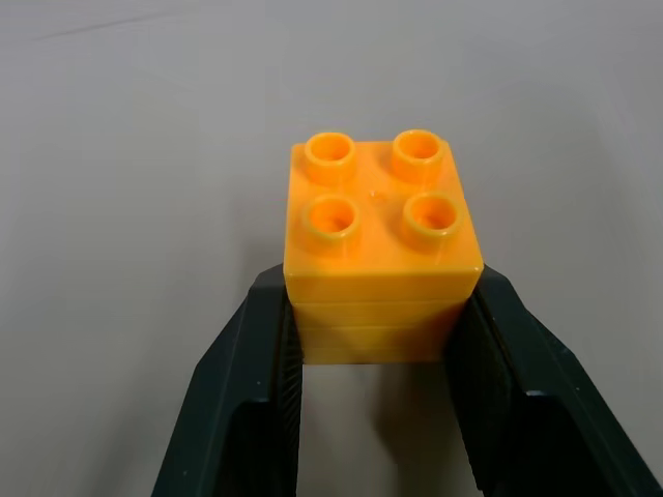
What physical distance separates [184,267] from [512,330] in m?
0.077

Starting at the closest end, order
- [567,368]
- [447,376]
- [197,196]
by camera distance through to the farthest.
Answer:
[567,368]
[447,376]
[197,196]

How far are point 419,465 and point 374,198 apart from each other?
0.051m

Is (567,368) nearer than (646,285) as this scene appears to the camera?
Yes

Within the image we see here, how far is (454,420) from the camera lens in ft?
0.261

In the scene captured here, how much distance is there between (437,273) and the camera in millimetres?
66

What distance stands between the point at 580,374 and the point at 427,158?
0.042 metres

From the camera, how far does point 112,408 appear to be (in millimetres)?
79

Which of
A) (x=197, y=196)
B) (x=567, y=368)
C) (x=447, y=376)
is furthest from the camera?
(x=197, y=196)

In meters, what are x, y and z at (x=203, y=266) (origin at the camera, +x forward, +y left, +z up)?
(0.103, 0.032, -0.005)

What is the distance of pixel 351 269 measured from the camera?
0.066 m

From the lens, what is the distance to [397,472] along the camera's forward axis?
0.076 metres

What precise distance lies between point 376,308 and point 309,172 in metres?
0.028

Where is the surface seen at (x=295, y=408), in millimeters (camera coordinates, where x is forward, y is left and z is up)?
(76, 7, -30)

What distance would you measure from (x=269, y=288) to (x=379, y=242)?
0.023 m

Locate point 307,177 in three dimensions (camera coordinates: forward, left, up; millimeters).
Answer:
(79, 5, 14)

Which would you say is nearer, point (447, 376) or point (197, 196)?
point (447, 376)

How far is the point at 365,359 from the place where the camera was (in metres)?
0.083

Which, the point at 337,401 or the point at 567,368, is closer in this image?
the point at 567,368

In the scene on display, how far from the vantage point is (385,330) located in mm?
80

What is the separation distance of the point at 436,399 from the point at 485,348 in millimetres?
21

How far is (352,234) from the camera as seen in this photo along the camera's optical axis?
6.6 cm

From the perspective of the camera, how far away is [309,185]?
0.078 m
